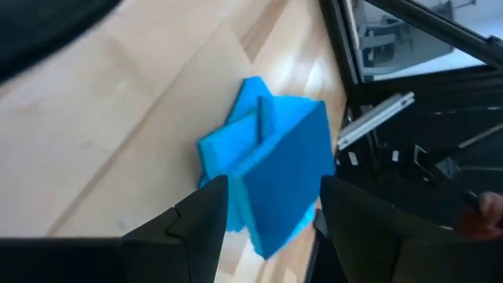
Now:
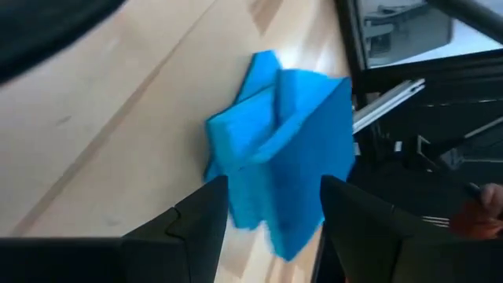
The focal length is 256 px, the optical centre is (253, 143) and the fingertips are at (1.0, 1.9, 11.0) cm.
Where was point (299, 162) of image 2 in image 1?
[276, 175]
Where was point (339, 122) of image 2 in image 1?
[316, 138]
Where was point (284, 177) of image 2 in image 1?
[262, 187]
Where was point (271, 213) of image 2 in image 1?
[251, 218]
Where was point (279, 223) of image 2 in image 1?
[258, 227]
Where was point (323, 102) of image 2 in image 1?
[299, 123]
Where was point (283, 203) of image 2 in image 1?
[261, 208]
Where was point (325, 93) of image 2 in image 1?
[301, 116]
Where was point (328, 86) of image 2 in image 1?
[305, 108]
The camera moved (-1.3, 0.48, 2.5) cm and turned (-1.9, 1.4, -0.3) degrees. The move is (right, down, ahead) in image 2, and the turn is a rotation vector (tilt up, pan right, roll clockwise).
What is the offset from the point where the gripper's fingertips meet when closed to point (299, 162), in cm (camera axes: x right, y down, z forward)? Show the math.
In image 1: (276, 175)
Lens distortion: small
Without the rotation = (276, 175) rotated by (1.9, -1.4, 0.3) degrees = (269, 166)
Shift in x = 269 - 299 = -30 px
Pixels from centre = 269 - 253 = 16 px
Depth = (focal length × move right - pixels from centre × move ahead) / shift = (256 × (-1.3) - 16 × 2.5) / (-30) = (-332.8 - 40) / (-30) = -372.8 / (-30) = 12.4 cm
Right of the camera = (x - centre x) × depth / focal length = (299 - 253) × 12.4 / 256 = 2.2 cm
Down from the camera = (y - centre y) × depth / focal length = (162 - 143) × 12.4 / 256 = 0.9 cm
Offset = (right, down, depth) - fingertips = (2.2, 0.9, 12.4) - (1.0, 1.9, 11.0) = (1.2, -1.0, 1.4) cm
Would closing now pinch that exact spot? no
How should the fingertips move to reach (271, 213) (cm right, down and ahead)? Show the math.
In image 1: (251, 218)
Lens distortion: small
Without the rotation = (251, 218) rotated by (1.9, -1.4, 0.3) degrees = (244, 209)
Shift in x = 244 - 271 = -27 px
Pixels from centre = 244 - 253 = -9 px
Depth = (focal length × move right - pixels from centre × move ahead) / shift = (256 × (-1.3) - (-9) × 2.5) / (-27) = (-332.8 - (-22.5)) / (-27) = -310.3 / (-27) = 11.5 cm
Right of the camera = (x - centre x) × depth / focal length = (271 - 253) × 11.5 / 256 = 0.8 cm
Down from the camera = (y - centre y) × depth / focal length = (213 - 143) × 11.5 / 256 = 3.1 cm
Offset = (right, down, depth) - fingertips = (0.8, 3.1, 11.5) - (1.0, 1.9, 11.0) = (-0.2, 1.2, 0.5) cm
Would closing now pinch that exact spot? maybe
